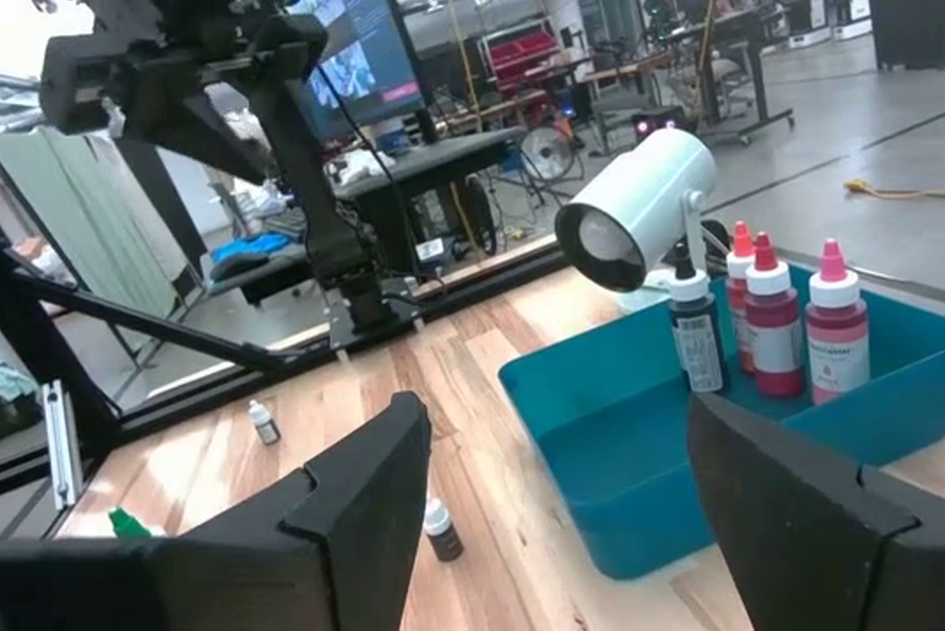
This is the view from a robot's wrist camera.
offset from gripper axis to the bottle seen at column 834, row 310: right by 19 cm, then down by 6 cm
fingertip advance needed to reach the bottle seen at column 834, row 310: 23 cm
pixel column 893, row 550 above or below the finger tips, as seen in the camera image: below
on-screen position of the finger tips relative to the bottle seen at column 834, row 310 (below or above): below
